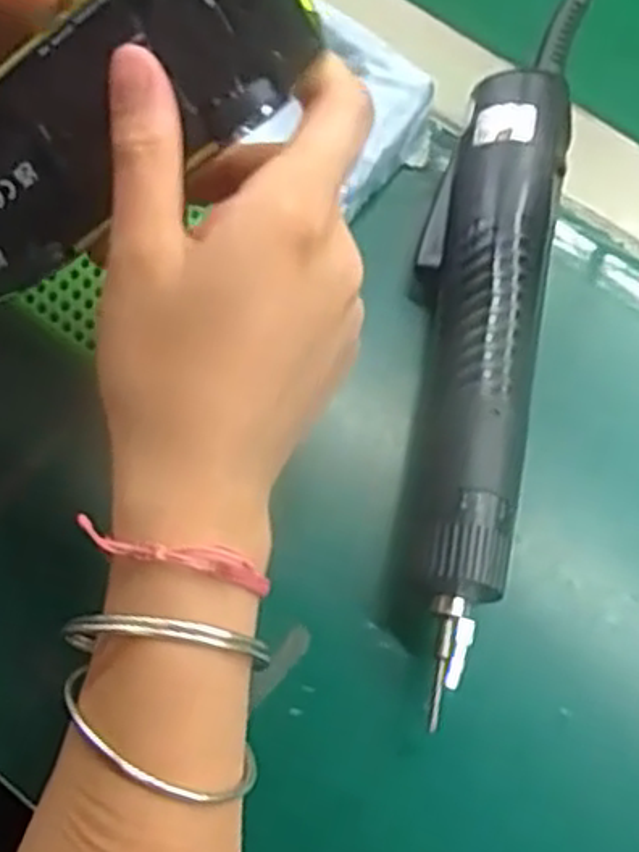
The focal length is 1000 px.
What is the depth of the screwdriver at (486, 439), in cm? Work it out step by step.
Edge pixels: (520, 68), (428, 726)
Real span parallel to the image plane ≈ 23.4 cm
Span in pixels = √((520 − 428)² + (726 − 68)²) = 664 px
Distance = focal length × real span / span in pixels = 1000 × 23.4 / 664 = 35.2 cm
